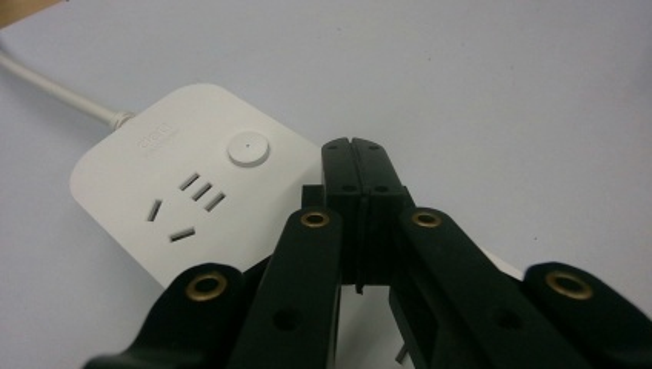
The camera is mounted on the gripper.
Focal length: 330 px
Question: The round button at x=248, y=148 to the strip at x=123, y=192, how far (cm)? Tell me briefly.
Answer: ~4.4 centimeters

Question: I want to know how far the socket at x=185, y=203 is from the camera. (in cm) Tell me briefly.
Answer: 10.9 centimeters or so.

Question: At what distance from the camera does the strip at x=123, y=192 appear (cm)? Tell me briefly.
Answer: The strip at x=123, y=192 sits about 11.1 centimeters away.

Question: Check whether the distance from the camera to the round button at x=248, y=148 exceeds 7.6 centimeters. (Y/N)
Answer: Y

